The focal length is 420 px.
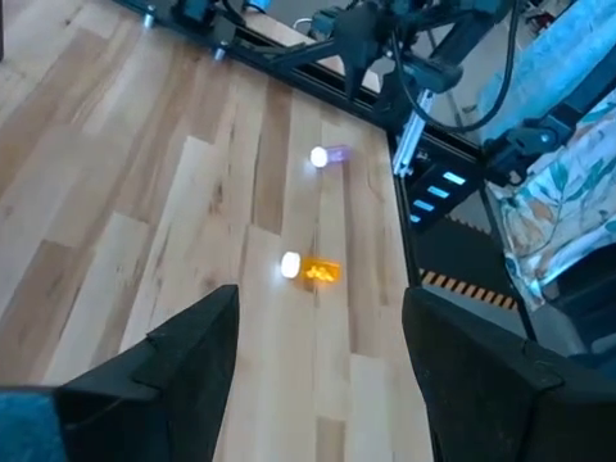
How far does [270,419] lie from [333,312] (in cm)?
13.8

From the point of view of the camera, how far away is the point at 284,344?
0.41 m

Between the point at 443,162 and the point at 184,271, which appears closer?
the point at 184,271

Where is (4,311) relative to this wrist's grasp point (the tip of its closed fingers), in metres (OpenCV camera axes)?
(-0.237, 0.041, 0.195)

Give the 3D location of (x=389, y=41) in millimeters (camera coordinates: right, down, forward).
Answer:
(110, -256, 566)

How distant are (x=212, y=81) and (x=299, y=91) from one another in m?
0.16

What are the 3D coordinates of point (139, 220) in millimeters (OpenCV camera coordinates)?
(-167, -11, 404)

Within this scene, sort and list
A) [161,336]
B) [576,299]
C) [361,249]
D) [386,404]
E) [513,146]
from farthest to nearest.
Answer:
[576,299]
[513,146]
[361,249]
[386,404]
[161,336]

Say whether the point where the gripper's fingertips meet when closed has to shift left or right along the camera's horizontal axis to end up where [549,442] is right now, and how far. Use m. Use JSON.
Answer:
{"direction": "right", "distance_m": 0.027}

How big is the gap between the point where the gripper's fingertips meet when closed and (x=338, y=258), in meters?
0.40

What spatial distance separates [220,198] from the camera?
47.2cm

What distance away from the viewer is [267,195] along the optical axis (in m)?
0.51

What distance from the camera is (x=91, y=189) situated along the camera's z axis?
39.7 centimetres

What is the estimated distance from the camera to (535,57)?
9.726ft

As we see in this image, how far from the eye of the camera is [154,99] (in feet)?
1.66

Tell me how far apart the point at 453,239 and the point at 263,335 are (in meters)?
1.99

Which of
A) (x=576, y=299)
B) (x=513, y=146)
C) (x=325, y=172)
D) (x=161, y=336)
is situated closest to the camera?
(x=161, y=336)

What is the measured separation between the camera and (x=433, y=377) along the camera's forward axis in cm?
9.0

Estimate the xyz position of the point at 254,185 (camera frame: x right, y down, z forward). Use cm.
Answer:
(-6.6, -5.6, 51.0)

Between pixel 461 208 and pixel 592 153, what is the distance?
712 mm

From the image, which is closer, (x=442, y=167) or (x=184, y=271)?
(x=184, y=271)

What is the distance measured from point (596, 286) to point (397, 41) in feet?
6.75

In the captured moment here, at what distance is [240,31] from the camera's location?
64.2 centimetres

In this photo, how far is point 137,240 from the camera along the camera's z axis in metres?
0.39

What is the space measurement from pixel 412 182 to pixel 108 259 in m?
0.61

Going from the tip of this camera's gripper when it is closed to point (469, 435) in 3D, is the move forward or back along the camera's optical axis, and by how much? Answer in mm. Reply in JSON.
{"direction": "back", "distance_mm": 33}

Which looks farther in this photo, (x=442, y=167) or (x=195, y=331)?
(x=442, y=167)
